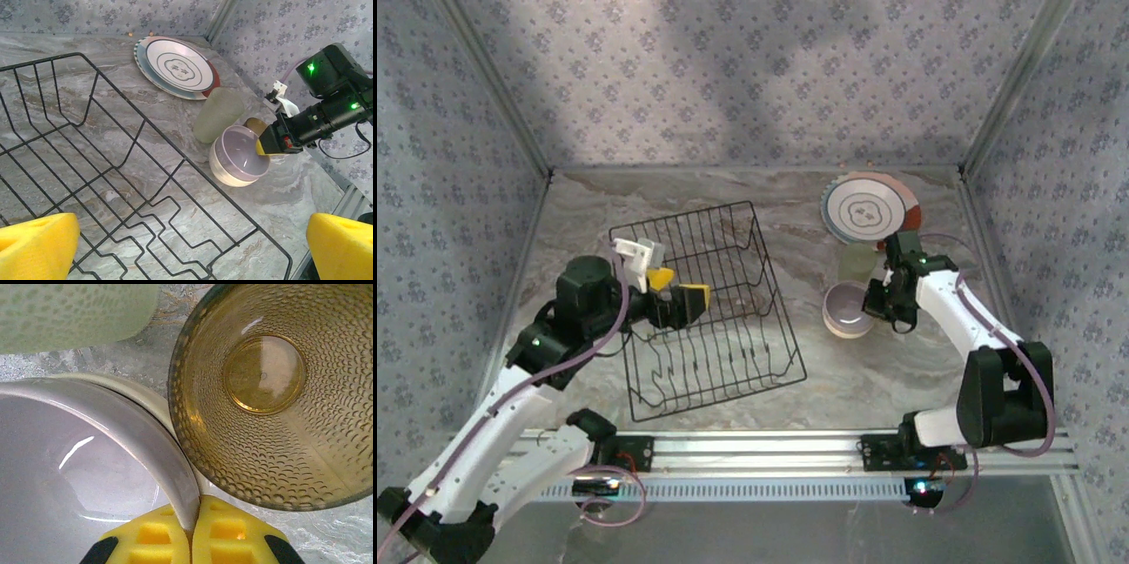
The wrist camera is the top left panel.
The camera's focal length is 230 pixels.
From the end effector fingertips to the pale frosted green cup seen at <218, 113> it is thirty-eight centimetres.
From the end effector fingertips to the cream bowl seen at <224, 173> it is thirty-five centimetres.
